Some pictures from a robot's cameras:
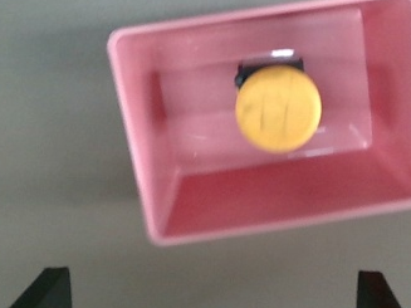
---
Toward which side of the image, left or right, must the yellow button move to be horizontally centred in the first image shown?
left
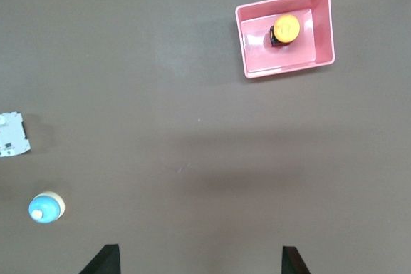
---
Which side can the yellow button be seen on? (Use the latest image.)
right
